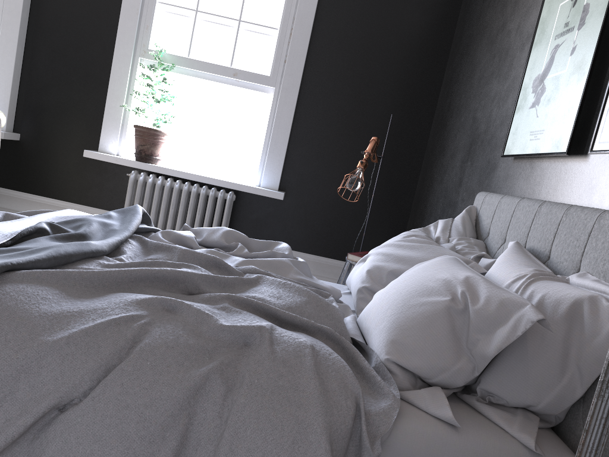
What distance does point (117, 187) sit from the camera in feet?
17.9

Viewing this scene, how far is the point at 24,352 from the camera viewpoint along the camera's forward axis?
55.5 inches

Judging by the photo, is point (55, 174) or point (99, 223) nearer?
point (99, 223)

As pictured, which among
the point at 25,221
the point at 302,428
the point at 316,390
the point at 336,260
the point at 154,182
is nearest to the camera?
the point at 302,428

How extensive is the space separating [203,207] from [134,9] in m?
2.01

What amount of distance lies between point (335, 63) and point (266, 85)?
0.73 m

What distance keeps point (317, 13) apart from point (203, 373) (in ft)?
15.1

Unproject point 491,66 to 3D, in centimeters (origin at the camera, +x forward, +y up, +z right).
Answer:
(386, 126, 137)

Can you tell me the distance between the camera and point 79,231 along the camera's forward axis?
2285 millimetres

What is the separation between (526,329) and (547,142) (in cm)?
139

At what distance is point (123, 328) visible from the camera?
155cm

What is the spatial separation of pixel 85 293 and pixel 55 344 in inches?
13.1

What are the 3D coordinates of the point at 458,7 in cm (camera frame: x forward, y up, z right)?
(522, 229, 153)

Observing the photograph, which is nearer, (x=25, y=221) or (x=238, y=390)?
(x=238, y=390)

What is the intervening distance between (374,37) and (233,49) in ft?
4.61

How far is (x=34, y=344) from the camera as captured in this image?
4.69 feet

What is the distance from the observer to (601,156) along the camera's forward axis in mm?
2161

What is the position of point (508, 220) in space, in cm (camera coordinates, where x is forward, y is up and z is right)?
(254, 9, 98)

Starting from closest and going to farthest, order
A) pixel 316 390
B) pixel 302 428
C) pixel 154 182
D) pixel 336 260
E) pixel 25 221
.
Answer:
pixel 302 428
pixel 316 390
pixel 25 221
pixel 154 182
pixel 336 260

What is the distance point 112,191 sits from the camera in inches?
215

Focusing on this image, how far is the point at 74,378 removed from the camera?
4.61 ft

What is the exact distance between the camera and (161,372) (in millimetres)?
1453

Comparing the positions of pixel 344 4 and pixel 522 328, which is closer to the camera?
pixel 522 328
